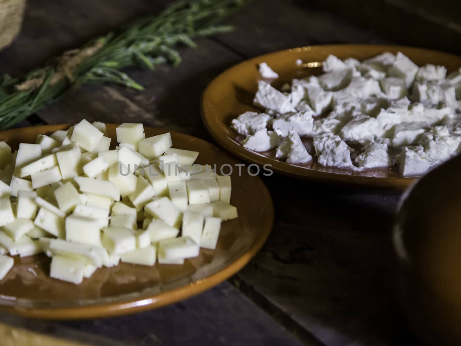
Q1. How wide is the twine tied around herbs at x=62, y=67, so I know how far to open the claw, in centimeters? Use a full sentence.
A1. The width across the twine tied around herbs at x=62, y=67 works out to 2.6cm.

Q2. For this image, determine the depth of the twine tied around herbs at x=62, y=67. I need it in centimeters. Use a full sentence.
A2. Seen from the camera, the twine tied around herbs at x=62, y=67 lies at a depth of 76.3cm.

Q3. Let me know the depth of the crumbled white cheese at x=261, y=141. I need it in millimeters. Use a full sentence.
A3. The estimated depth of the crumbled white cheese at x=261, y=141 from the camera is 638mm.

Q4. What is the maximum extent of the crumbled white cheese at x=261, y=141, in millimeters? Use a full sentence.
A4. The estimated length of the crumbled white cheese at x=261, y=141 is 31mm.

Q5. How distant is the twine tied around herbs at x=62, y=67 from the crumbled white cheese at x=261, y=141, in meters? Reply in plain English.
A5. Straight-line distance, the crumbled white cheese at x=261, y=141 to the twine tied around herbs at x=62, y=67: 0.234m.

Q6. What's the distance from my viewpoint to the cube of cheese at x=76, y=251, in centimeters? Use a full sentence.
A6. The camera is separated from the cube of cheese at x=76, y=251 by 52.3cm.

